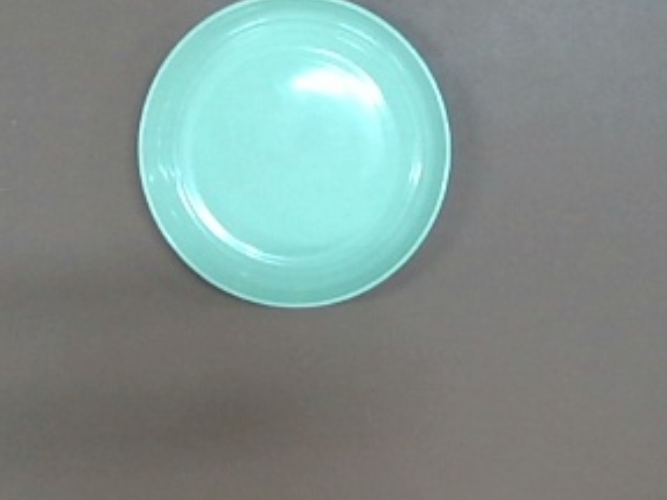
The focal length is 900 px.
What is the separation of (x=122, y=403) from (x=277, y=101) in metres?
0.235

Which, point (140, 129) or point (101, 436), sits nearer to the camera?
point (140, 129)

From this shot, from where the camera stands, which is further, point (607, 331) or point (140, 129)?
point (607, 331)

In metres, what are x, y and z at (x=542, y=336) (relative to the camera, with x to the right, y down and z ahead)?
(0.143, 0.059, 0.611)

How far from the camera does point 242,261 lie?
0.601m

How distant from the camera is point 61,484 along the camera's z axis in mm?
635

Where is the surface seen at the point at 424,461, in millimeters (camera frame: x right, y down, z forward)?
(64, 149, 625)

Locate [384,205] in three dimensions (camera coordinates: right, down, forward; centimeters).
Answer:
(3.4, -2.9, 59.9)

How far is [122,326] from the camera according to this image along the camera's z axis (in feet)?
2.027

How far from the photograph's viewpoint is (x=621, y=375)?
0.613 m

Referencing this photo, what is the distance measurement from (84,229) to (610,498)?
41.0cm

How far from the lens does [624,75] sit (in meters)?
0.587

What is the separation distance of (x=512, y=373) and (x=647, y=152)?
0.172 meters

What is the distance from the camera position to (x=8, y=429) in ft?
2.069

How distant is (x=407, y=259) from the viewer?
607 millimetres

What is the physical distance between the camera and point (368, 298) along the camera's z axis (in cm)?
61.1

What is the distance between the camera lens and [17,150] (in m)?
0.604

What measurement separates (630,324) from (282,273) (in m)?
0.239

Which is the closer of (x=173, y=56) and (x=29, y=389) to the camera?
(x=173, y=56)

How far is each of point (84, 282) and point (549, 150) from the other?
325 mm

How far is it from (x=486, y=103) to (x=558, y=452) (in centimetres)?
24.5
